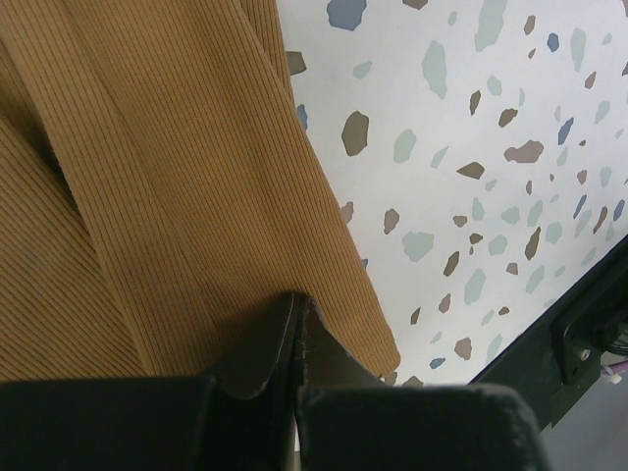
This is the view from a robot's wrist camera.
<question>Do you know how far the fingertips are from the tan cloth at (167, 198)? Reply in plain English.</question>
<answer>The gap is 0.062 m.</answer>
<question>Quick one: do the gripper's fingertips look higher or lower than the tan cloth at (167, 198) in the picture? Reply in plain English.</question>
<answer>In the picture, the gripper's fingertips appear lower than the tan cloth at (167, 198).</answer>
